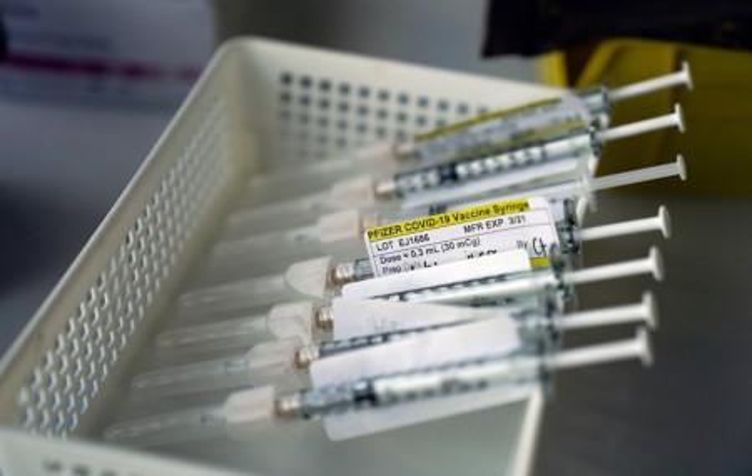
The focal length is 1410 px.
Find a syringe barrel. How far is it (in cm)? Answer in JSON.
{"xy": [420, 384], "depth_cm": 36.1}
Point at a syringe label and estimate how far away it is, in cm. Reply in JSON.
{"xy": [463, 236], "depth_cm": 40.1}
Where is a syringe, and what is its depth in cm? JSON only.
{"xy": [375, 394], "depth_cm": 36.6}
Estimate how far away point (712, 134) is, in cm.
50.4
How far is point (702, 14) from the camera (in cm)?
50.2
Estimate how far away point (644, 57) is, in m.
0.497
